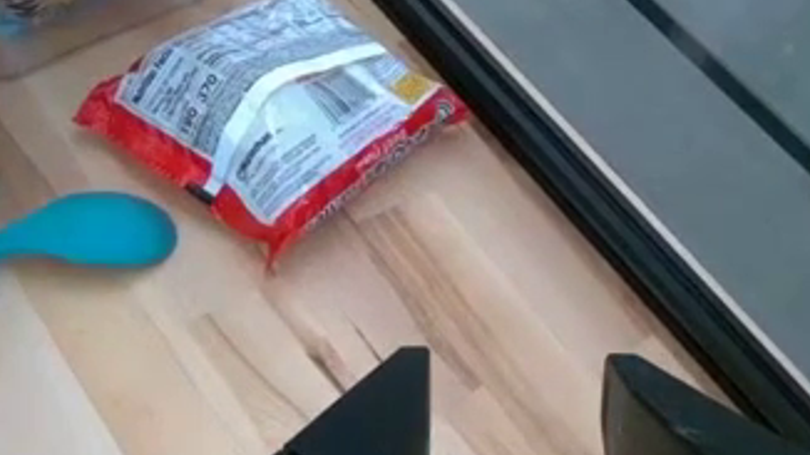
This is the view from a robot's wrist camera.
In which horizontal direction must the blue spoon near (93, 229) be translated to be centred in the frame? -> right
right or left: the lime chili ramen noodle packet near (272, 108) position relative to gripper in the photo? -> left
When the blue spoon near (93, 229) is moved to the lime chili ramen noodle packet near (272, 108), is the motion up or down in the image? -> up
